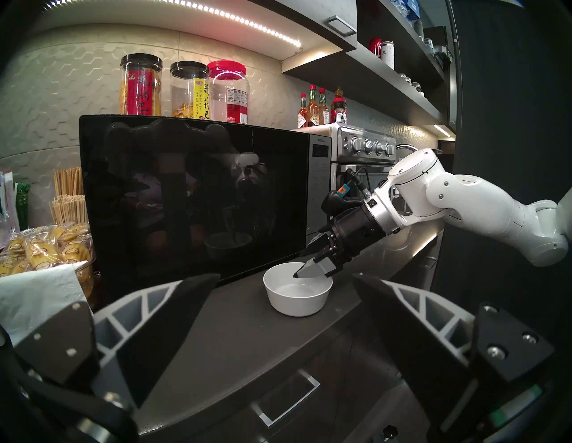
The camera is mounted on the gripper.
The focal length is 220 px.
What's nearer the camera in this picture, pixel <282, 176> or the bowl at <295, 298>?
The bowl at <295, 298>
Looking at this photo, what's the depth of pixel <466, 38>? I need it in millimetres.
Approx. 516 mm
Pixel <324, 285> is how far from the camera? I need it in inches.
Approx. 15.1 in
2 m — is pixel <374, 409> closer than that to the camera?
Yes
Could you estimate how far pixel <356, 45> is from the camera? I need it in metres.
Approx. 0.615 m
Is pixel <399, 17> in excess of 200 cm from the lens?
No
